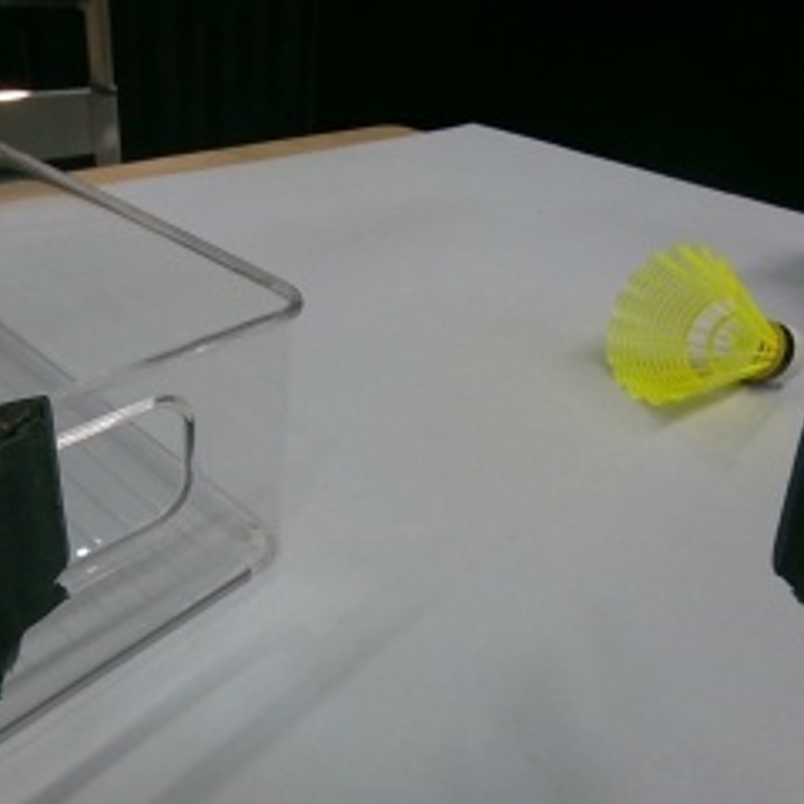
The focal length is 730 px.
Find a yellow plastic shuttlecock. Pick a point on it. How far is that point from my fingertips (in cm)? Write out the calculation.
Where the fingertips would meet: pixel (414, 450), depth ≈ 11.4 cm
Yellow plastic shuttlecock: pixel (695, 340), depth ≈ 29.2 cm
Ahead = object depth − fingertip depth = 29.2 − 11.4 = 17.8 cm
Right of the fingertips ≈ 12.8 cm
Down from the fingertips ≈ -3.3 cm
Total distance = √(ahead² + right² + down²) = √(17.8² + 12.8² + (-3.3)²) = 22.2 cm
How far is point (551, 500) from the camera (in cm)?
23.8
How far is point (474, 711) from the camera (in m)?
0.170
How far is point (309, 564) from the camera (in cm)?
20.3
